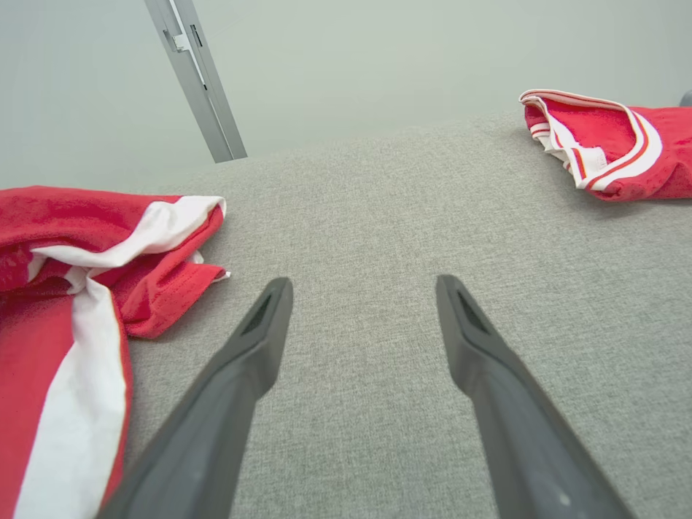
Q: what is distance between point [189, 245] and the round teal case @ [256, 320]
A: This photo doesn't show any round teal case.
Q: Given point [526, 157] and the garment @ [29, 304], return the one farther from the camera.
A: Point [526, 157] sits farther back.
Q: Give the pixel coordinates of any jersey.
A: [670, 140]
